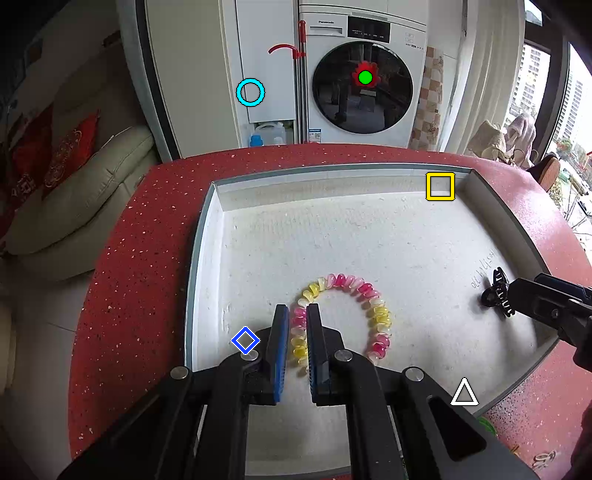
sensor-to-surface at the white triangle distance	102 millimeters.
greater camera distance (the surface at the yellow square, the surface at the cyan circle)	The surface at the cyan circle.
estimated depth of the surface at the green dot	785 millimeters.
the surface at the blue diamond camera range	136 millimeters.
